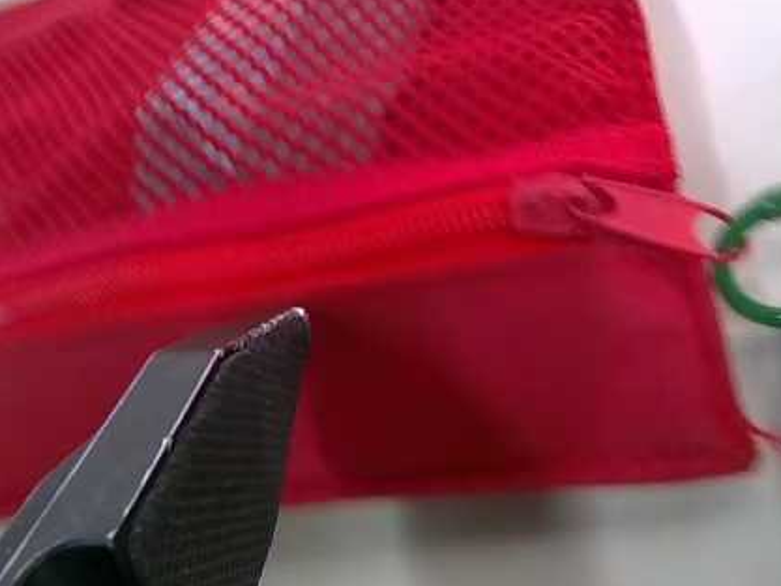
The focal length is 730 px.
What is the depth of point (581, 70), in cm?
11.8
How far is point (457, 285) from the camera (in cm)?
10.1
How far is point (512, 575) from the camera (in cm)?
9.9
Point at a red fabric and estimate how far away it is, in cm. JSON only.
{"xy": [285, 105], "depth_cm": 12.9}
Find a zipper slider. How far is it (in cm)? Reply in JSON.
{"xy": [557, 203], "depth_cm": 9.8}
